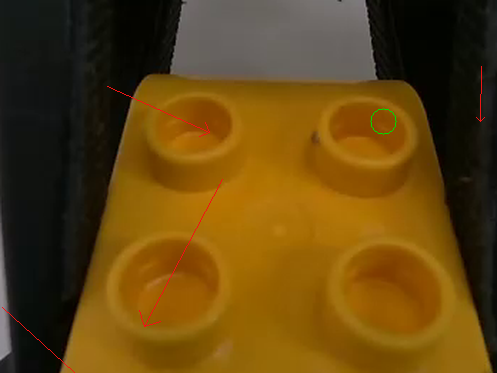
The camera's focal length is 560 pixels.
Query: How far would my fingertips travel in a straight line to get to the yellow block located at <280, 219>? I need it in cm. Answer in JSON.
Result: {"estimate_cm": 4.7}
